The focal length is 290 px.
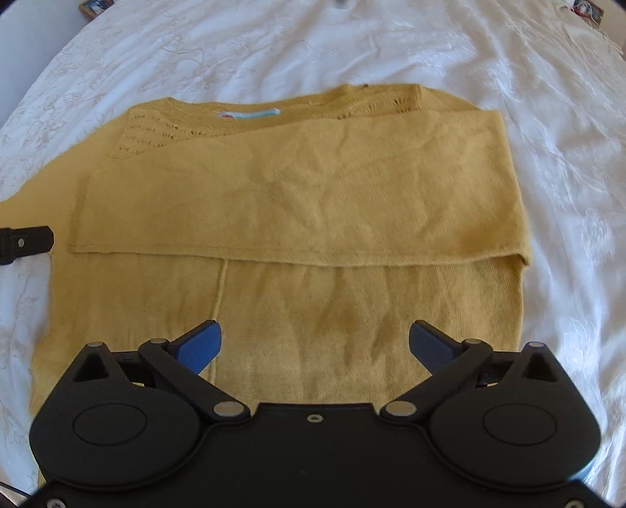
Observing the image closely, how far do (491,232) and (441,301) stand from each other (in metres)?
0.063

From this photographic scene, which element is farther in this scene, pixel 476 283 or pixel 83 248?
pixel 83 248

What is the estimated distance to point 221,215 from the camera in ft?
0.629

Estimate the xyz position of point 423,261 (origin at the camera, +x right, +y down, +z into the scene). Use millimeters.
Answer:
(66, 1, 172)

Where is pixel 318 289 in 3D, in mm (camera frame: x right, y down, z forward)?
(1, 18, 173)

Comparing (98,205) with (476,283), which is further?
(98,205)

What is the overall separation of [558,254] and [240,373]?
9.48 inches

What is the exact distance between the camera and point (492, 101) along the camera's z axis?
0.713 feet

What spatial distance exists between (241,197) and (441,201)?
5.43 inches

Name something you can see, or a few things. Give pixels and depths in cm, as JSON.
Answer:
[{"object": "folded sleeve", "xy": [289, 194], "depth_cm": 19.2}, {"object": "sweater", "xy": [298, 313], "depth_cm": 16.8}]

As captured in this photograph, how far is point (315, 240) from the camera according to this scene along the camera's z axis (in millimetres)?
181

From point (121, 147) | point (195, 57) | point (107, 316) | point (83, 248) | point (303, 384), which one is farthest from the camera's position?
point (195, 57)

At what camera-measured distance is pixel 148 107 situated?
239 millimetres

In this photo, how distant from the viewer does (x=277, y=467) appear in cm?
4.1

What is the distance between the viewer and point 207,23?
31.6 centimetres

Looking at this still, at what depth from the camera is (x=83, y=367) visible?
0.064 m

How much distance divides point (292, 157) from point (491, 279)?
0.530ft

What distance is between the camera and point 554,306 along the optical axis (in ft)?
0.500
